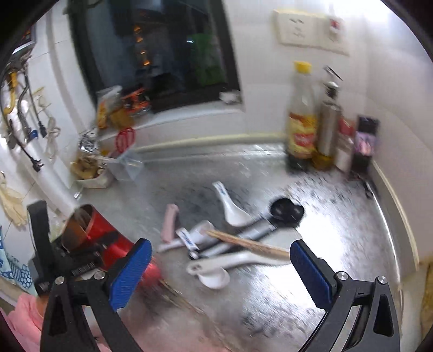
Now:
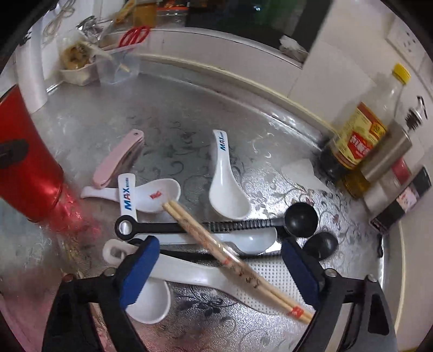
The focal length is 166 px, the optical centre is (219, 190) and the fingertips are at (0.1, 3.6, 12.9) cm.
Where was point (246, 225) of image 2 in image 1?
[250, 225]
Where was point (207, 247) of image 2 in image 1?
[237, 243]
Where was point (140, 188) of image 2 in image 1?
[191, 232]
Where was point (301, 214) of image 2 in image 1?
[279, 204]
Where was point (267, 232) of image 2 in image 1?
[264, 224]
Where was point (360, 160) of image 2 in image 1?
[312, 146]
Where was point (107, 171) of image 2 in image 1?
[168, 232]
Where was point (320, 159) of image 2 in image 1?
[288, 161]
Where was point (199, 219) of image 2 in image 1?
[227, 232]
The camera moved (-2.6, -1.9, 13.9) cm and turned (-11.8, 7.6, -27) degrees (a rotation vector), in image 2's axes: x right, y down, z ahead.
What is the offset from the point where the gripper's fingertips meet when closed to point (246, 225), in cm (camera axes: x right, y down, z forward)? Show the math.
Match in image 1: (250, 225)
Lens distortion: small
With the camera's turn undone = (250, 225) rotated by (11.8, -7.6, 27) degrees = (217, 196)
Disparity in x = 217 - 246 = -29 px
Pixels from centre = 217 - 219 = -2 px
Depth = (focal length · move right - pixels from centre · move ahead) / disparity = (166 · (-2.6) - (-2) · 13.9) / (-29) = (-431.6 - (-27.8)) / (-29) = -403.8 / (-29) = 13.9 cm
Right of the camera ≈ 2.4 cm
Down from the camera ≈ 3.0 cm
From the fingertips = (right, down, depth) - fingertips = (2.4, 3.0, 13.9) - (0.1, 3.6, 12.9) = (2.3, -0.6, 1.0) cm
Would closing now pinch that exact spot? maybe
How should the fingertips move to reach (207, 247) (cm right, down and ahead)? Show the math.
Match in image 1: (237, 243)
Lens distortion: small
With the camera's turn undone = (237, 243) rotated by (11.8, -7.6, 27) degrees = (198, 206)
Disparity in y = 206 - 247 = -41 px
Pixels from centre = 206 - 190 = 16 px
Depth = (focal length · move down - pixels from centre · move ahead) / disparity = (166 · (-1.9) - 16 · 13.9) / (-41) = (-315.4 - 222.4) / (-41) = -537.8 / (-41) = 13.1 cm
Right of the camera ≈ -1.0 cm
Down from the camera ≈ 4.7 cm
From the fingertips = (right, down, depth) - fingertips = (-1.0, 4.7, 13.1) - (0.1, 3.6, 12.9) = (-1.1, 1.1, 0.2) cm
Would closing now pinch that exact spot? maybe
